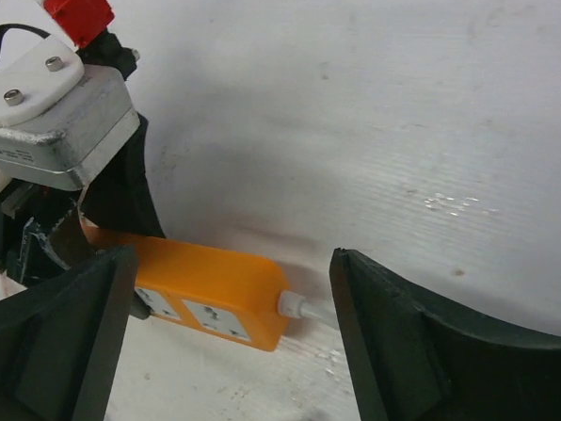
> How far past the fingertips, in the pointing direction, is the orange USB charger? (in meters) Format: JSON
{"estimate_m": 0.021}
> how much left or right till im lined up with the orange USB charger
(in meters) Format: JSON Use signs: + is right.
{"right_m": -0.013}
